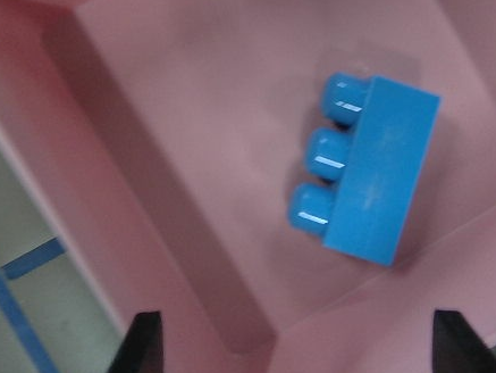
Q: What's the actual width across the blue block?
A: Something like 5.9 cm.
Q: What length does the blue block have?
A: Maybe 9.2 cm.
